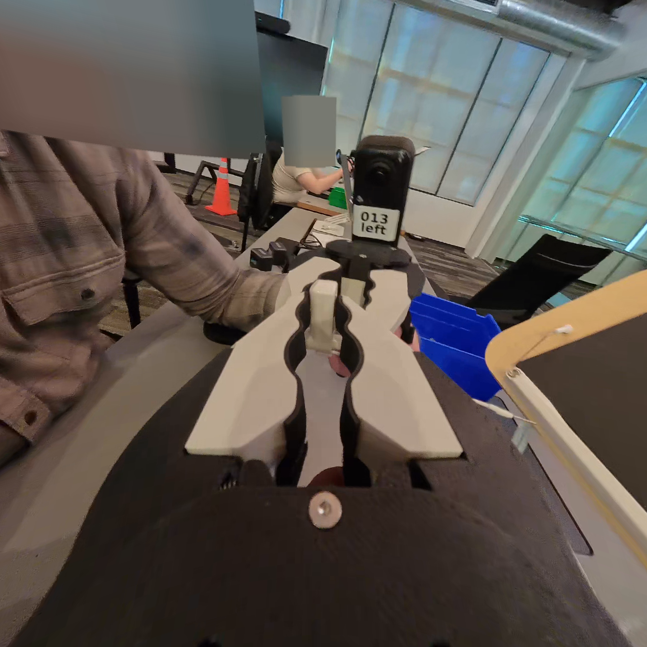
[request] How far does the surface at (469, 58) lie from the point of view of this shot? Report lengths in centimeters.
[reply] 383.6cm
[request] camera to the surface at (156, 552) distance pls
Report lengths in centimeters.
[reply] 4.4cm
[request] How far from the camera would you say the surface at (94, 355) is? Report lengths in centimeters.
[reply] 35.3cm
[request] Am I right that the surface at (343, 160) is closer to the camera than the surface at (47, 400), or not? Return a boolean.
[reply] False
